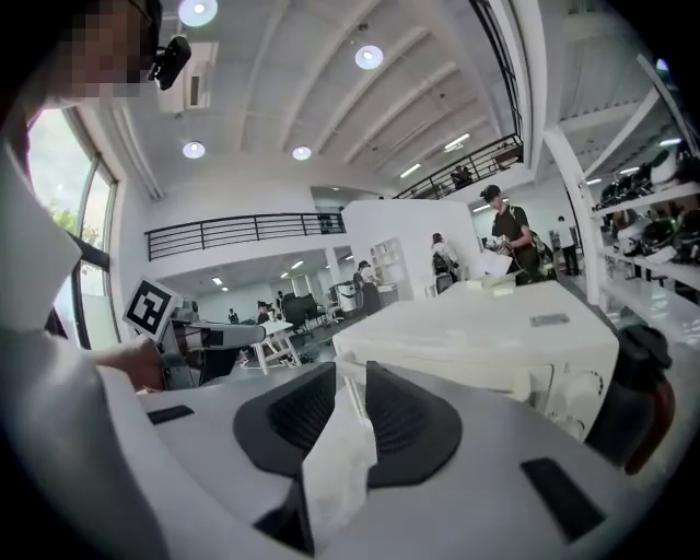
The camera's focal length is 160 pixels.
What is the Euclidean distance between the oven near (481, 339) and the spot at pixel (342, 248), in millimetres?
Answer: Roughly 5806 millimetres
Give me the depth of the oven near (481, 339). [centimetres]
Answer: Roughly 15.3 centimetres
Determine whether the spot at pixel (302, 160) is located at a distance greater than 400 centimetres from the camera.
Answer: Yes
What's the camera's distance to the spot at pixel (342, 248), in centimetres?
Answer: Roughly 580.9 centimetres
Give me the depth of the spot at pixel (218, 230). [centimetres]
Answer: Roughly 349.2 centimetres
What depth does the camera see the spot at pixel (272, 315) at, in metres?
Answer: Roughly 2.551 metres
